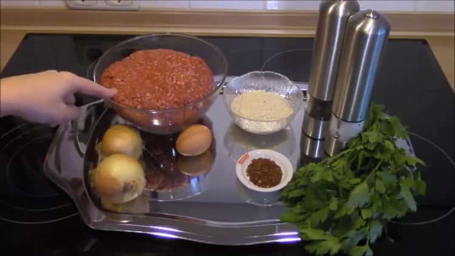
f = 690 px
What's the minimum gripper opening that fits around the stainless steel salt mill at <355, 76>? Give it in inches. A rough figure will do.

I'd say 2 inches.

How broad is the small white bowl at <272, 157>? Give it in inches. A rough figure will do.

Something like 3 inches.

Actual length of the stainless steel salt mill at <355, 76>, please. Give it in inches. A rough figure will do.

It's 7 inches long.

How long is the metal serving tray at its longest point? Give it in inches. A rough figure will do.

Looks like 19 inches.

